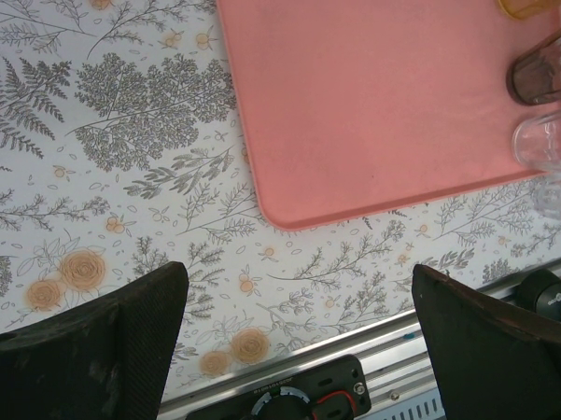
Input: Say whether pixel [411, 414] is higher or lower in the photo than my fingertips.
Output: Lower.
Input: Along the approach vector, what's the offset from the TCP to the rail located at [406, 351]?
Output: 8.2 centimetres.
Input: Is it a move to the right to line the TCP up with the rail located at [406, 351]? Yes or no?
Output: Yes.
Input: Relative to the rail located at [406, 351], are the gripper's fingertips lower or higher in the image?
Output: Higher.
